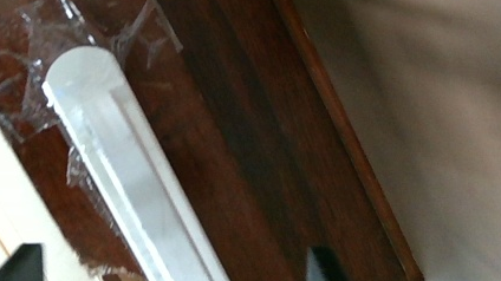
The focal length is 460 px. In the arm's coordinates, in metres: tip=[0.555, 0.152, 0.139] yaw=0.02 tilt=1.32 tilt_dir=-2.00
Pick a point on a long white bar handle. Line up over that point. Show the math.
Long white bar handle: at (145, 196)
Where the gripper would land: (490, 35)
Error right in the image: about -0.016 m
Error up in the image: about -0.006 m
Image right, in the arm's axes = (cos(yaw), sin(yaw)) = (cos(0.02), sin(0.02)) = (1.000, 0.020)
Image up, in the arm's axes = (-sin(yaw), cos(yaw)) = (-0.020, 1.000)
Move = error right * image right + error up * image up = -0.016 * (1.000, 0.020) + (-0.006) * (-0.020, 1.000) = (-0.016, -0.006) m
Goal = tip + move = (0.555, 0.152) + (-0.016, -0.006) = (0.539, 0.146) m
Length of the move = sqrt((-0.016)^2 + (-0.006)^2) = 0.017 m
Already lined up (within 0.02 m)? 0.017 < 0.02, so yes
